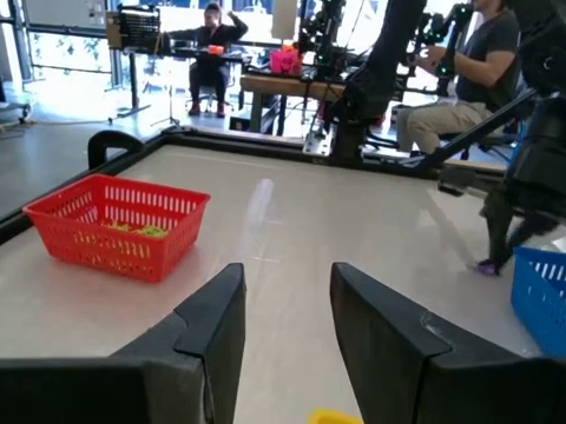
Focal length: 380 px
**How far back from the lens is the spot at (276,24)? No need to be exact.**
212 centimetres

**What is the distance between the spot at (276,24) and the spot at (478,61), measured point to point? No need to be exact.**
107 centimetres

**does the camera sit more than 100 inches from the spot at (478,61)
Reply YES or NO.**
NO

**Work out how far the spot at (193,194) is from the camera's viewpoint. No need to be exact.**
41 centimetres

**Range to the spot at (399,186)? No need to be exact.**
68 centimetres

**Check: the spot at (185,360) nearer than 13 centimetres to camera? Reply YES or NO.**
YES

